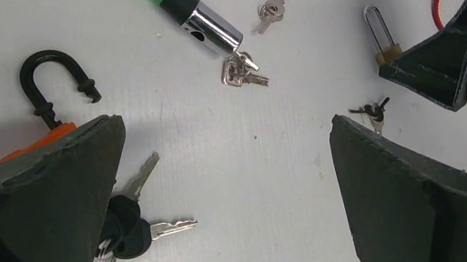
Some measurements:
How far do the arm's fingertips sit from the small silver key at x=162, y=227? Report lengths in mm.
Answer:
109 millimetres.
